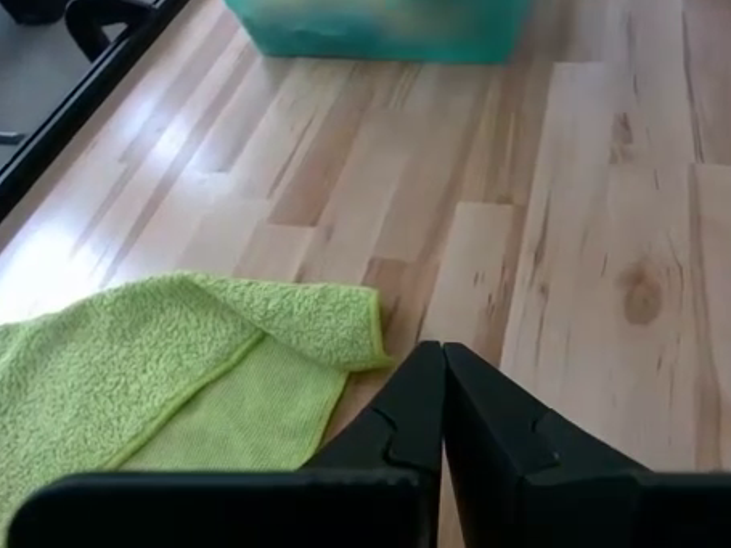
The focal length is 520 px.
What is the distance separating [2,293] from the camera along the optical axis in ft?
1.260

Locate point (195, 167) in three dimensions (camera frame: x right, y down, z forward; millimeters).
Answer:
(-131, -82, 414)

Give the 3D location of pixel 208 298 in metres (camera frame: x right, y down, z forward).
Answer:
(-0.093, 0.015, 0.318)

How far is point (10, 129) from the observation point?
2.364 m

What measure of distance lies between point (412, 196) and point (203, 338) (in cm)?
15.5

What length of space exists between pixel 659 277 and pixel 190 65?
45.6 centimetres

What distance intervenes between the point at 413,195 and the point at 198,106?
0.237 m

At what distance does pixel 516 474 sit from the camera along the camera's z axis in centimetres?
5.9

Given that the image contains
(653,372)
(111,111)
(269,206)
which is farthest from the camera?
(111,111)

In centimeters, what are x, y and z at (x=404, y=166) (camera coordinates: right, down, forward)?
(2.7, -7.4, 35.7)

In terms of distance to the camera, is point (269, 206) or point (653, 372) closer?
point (653, 372)

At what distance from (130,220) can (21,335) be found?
0.103 m

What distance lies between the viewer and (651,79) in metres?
0.346

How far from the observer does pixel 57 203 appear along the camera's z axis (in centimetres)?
43.1

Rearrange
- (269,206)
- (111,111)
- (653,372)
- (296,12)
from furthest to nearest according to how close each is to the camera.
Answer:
(111,111) → (296,12) → (269,206) → (653,372)

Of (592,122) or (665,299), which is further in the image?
(592,122)

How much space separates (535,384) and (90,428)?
0.242 meters

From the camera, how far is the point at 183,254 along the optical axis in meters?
0.360

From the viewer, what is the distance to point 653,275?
26.2 cm

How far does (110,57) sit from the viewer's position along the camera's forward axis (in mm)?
529

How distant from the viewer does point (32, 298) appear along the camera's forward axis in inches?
14.68

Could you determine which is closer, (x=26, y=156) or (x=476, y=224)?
(x=476, y=224)

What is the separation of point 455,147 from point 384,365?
16.9 centimetres
